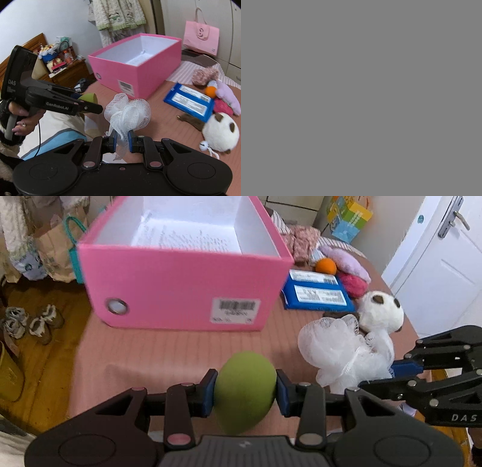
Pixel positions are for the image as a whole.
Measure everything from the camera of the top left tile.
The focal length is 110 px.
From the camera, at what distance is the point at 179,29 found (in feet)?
2.538

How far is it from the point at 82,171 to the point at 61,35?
64.78 inches

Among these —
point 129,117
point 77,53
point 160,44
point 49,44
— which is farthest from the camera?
point 77,53

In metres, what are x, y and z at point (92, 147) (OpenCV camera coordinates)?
(-0.022, 0.029, 0.076)

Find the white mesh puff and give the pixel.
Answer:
(128, 111)

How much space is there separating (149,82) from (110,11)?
1.014m

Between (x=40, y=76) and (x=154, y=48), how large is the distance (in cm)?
125.9

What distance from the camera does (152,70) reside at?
0.848ft

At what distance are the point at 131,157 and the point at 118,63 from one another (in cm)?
19.7

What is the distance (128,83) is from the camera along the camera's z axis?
26.3 centimetres

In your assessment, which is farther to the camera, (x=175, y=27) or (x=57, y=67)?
(x=57, y=67)

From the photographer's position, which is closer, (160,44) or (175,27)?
(160,44)

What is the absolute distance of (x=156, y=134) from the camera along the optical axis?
0.729ft

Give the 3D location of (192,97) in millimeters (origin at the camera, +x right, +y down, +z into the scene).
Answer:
(176, -23, 244)

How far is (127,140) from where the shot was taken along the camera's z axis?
0.123 m

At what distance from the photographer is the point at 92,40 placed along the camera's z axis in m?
1.440

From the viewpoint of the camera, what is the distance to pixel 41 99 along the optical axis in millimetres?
123

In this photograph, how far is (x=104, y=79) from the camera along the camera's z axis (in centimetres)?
34.5
